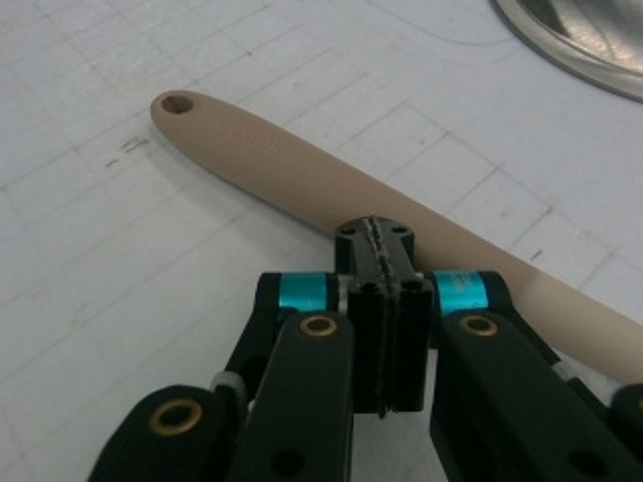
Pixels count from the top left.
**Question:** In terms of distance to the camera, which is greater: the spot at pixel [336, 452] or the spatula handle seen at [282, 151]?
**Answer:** It would be the spatula handle seen at [282, 151].

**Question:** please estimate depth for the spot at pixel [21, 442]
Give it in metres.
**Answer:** Roughly 0.098 m.

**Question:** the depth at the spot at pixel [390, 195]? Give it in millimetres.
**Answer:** 101 mm, roughly.

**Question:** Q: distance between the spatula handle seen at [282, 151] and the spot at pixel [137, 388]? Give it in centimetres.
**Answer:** Around 6.8 cm.

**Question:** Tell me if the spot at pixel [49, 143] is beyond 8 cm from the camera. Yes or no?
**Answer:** Yes

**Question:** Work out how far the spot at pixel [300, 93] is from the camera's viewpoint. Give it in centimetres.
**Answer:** It's 15.2 cm away.

